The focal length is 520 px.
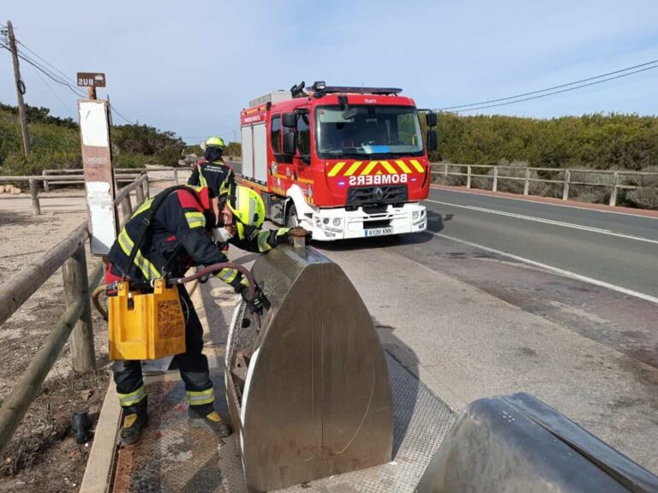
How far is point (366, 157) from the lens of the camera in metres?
8.52

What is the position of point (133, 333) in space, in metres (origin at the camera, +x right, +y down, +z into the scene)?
(-1.03, 0.46, 2.73)

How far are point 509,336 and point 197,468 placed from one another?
3226 millimetres

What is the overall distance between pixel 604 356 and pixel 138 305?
3.87 meters

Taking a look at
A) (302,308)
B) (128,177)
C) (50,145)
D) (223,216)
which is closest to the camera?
(302,308)

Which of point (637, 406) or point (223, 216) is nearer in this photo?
point (223, 216)

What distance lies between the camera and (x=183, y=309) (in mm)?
3031

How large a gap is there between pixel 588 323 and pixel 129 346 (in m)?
4.54

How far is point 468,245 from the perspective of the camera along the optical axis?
9.52 metres

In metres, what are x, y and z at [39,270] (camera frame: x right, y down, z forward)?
(-1.53, 0.13, 2.73)

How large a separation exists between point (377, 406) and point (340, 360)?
353 millimetres

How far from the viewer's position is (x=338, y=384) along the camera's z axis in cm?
255

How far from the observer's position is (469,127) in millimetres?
34500

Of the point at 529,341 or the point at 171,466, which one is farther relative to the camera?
the point at 529,341

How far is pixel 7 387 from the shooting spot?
3916mm

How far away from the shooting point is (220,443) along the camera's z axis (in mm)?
3023

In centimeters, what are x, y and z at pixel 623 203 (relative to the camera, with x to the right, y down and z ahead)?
(1019, -150, 1791)

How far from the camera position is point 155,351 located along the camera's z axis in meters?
2.75

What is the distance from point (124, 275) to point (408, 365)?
2328 millimetres

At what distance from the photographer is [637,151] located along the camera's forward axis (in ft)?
67.3

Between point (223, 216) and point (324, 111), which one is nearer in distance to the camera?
point (223, 216)

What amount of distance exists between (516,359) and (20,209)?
48.8ft

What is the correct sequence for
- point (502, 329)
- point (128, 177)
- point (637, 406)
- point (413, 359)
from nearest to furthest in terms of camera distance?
point (637, 406) → point (413, 359) → point (502, 329) → point (128, 177)
